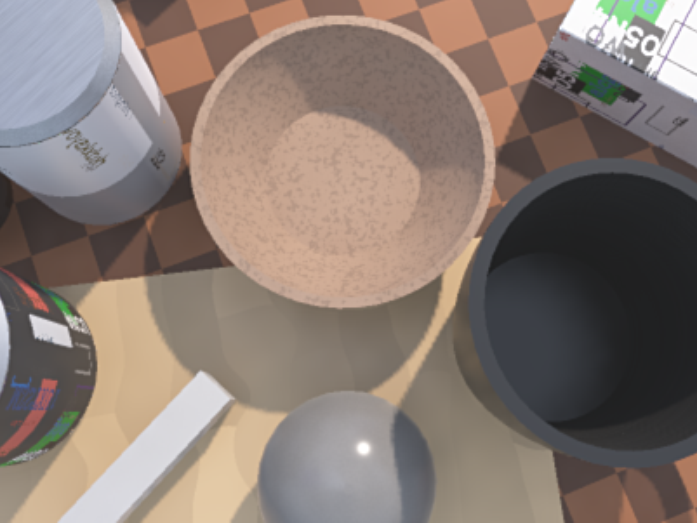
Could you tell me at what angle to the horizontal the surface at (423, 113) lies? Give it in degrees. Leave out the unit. 53
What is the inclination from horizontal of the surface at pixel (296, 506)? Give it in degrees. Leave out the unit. 35
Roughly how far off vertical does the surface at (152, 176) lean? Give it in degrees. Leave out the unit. 0
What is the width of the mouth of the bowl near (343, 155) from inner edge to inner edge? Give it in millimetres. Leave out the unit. 112
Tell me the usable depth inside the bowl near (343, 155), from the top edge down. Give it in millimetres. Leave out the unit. 35
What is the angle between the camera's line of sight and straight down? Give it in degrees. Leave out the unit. 10
